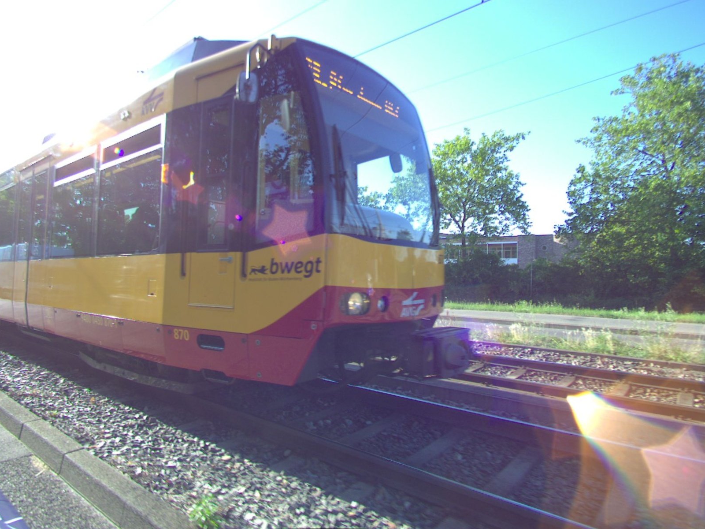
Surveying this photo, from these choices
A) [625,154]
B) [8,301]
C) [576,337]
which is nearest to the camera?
[8,301]

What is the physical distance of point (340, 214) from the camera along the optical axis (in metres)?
3.36

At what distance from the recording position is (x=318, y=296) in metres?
3.24

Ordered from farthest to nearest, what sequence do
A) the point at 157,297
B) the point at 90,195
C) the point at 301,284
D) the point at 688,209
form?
1. the point at 688,209
2. the point at 90,195
3. the point at 157,297
4. the point at 301,284

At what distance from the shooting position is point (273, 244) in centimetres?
341

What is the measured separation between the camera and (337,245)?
10.7ft

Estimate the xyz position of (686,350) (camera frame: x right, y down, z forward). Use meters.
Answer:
(5.69, 1.42, 7.88)

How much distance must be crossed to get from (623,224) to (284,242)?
28525mm

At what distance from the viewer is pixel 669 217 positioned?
22946 mm

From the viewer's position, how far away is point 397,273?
11.8 feet

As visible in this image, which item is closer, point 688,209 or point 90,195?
point 90,195

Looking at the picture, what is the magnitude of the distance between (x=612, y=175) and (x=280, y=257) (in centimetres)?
2998

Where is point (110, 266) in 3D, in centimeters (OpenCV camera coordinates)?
(-267, 2, 470)

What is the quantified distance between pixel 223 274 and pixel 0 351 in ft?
23.8

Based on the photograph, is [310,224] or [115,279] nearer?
[310,224]

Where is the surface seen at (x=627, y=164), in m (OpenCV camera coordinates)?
(17.83, -6.33, 29.75)

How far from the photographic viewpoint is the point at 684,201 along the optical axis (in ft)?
77.6

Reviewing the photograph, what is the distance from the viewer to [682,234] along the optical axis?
72.9 feet

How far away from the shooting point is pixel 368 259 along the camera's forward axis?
11.0 ft

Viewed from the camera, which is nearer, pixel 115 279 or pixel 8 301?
pixel 115 279

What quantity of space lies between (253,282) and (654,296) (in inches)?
1086

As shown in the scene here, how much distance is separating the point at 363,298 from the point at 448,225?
1.70m

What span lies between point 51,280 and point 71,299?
32.5 inches
